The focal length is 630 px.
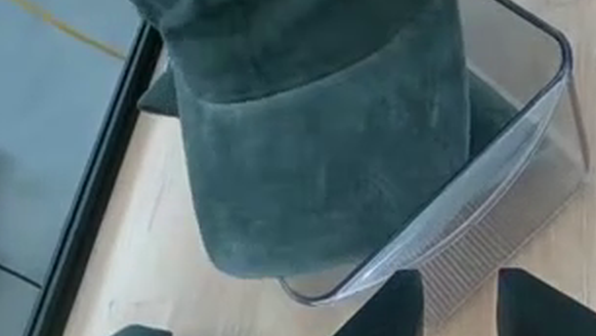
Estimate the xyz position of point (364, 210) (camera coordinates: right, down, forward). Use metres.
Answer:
(0.027, 0.017, 0.249)

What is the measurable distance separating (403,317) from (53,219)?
2.38m

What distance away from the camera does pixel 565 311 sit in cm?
8.0

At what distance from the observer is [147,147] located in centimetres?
57.1

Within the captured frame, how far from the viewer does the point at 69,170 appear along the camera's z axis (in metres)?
2.41

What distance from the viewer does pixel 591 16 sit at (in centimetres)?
35.9

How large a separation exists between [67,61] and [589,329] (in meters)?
2.97

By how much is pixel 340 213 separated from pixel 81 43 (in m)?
2.81

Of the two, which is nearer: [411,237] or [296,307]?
[411,237]

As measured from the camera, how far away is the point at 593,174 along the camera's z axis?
312mm

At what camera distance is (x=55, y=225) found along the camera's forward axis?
2.29 m

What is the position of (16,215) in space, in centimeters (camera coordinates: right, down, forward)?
(-101.0, 17.6, 246.6)

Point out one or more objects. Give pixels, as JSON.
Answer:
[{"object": "clear bin", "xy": [514, 145]}]

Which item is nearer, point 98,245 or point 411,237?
point 411,237

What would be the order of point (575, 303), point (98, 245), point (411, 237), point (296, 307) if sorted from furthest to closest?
point (98, 245)
point (296, 307)
point (411, 237)
point (575, 303)

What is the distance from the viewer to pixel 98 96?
255.3 cm

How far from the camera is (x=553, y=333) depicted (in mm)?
74
